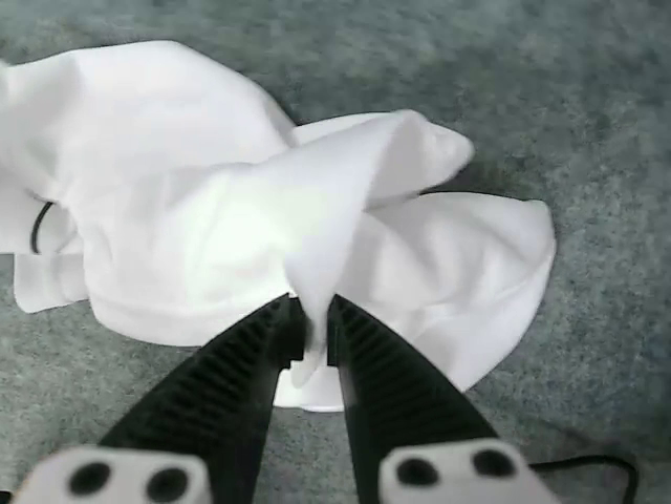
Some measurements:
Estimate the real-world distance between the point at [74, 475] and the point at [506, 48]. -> ~180 millimeters
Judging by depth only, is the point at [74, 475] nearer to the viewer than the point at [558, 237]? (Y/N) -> Y
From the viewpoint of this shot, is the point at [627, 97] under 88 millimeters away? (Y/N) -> N
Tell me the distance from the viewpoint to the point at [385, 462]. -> ~77 millimeters
